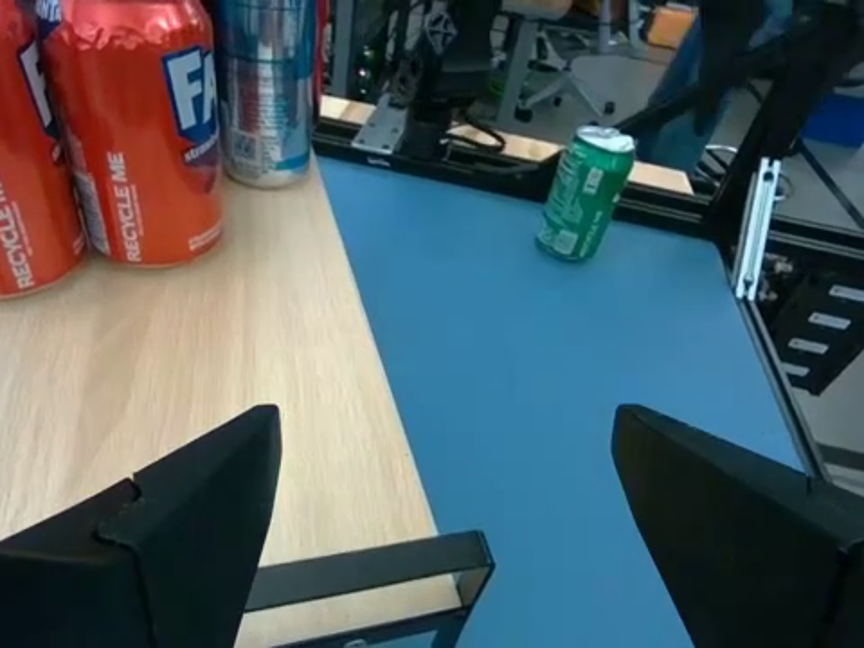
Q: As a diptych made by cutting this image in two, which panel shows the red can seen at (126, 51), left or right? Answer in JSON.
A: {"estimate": "left"}
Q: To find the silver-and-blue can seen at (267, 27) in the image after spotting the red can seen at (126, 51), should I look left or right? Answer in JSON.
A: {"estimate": "right"}
